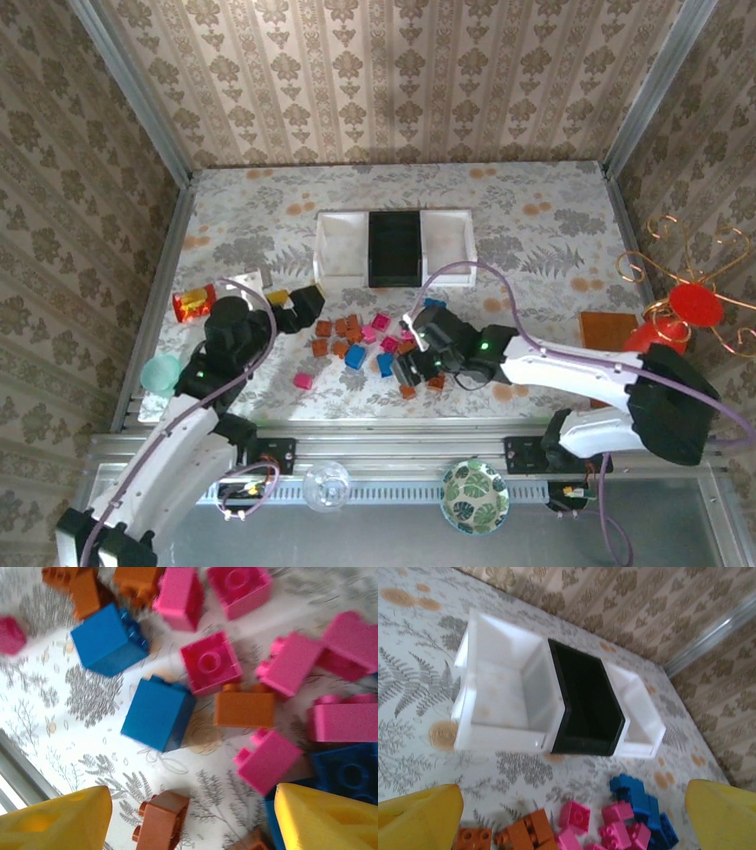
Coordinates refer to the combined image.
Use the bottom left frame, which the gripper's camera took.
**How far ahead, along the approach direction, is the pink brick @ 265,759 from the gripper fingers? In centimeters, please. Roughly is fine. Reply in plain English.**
Something like 3 cm.

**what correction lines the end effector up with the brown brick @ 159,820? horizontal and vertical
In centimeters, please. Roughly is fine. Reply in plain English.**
Go 2 cm to the left and 4 cm down.

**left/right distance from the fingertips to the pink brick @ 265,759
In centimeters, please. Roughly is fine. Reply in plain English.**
Just about 4 cm to the right.

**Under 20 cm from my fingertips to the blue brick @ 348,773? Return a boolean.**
true

